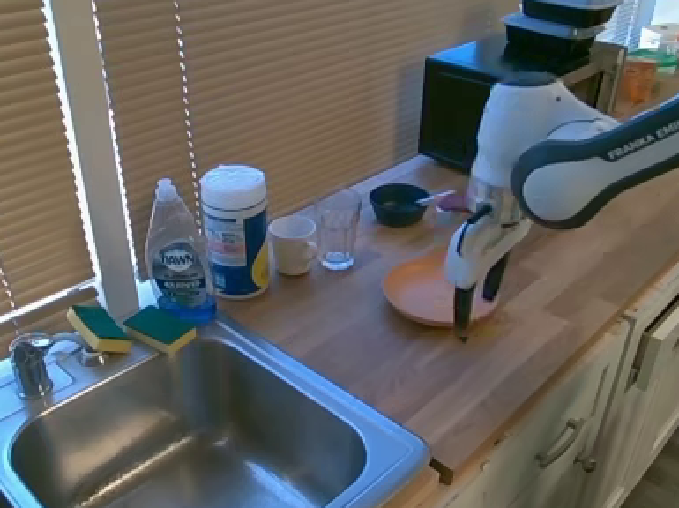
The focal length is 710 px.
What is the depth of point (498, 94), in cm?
84.1
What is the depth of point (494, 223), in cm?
90.5
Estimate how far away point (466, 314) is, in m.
0.980
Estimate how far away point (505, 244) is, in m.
0.965
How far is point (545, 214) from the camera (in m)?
0.766
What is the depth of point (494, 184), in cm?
88.0
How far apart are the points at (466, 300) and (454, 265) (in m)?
0.087
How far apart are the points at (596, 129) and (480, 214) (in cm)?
16.7
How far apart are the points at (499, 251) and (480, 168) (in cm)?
13.1
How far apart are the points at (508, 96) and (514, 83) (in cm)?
1.5
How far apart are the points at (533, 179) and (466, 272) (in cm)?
17.4
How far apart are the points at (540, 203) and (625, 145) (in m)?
0.102
